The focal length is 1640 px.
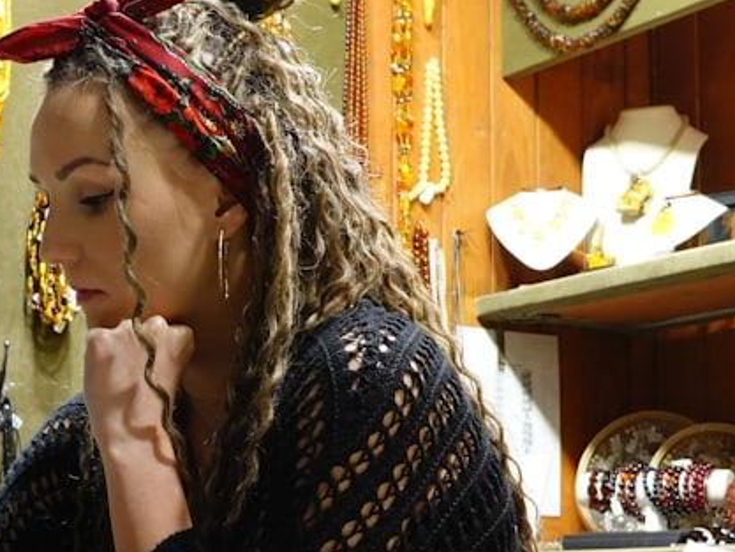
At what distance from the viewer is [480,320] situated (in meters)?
3.17

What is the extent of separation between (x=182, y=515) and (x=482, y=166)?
2224 millimetres

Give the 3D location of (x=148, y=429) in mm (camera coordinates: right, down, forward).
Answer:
(-158, 111, 1179)

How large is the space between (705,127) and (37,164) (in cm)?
224

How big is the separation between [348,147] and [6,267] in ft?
4.65

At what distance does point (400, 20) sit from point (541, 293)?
2.08 ft

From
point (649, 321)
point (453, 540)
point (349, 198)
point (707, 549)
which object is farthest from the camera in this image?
point (649, 321)

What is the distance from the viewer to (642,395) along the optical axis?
3.34m

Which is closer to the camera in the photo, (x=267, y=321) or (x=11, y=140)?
(x=267, y=321)

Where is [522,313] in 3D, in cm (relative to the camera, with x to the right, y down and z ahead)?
(29, 7, 311)

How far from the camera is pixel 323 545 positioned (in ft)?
3.60

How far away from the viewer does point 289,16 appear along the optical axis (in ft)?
10.3

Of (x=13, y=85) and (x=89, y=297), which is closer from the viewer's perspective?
(x=89, y=297)

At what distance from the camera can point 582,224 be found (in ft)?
10.3

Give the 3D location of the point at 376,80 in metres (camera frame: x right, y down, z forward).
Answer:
(0.01, -0.38, 3.24)

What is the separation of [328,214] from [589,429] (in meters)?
2.00

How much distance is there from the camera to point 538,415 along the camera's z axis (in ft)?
10.5

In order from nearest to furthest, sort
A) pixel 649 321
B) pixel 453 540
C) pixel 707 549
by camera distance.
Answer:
pixel 453 540 < pixel 707 549 < pixel 649 321

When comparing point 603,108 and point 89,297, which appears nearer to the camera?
point 89,297

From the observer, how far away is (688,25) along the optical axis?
3.42 m

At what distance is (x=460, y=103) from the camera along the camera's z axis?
3.28m

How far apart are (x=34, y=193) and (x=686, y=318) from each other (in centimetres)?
128

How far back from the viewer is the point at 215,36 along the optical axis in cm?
136
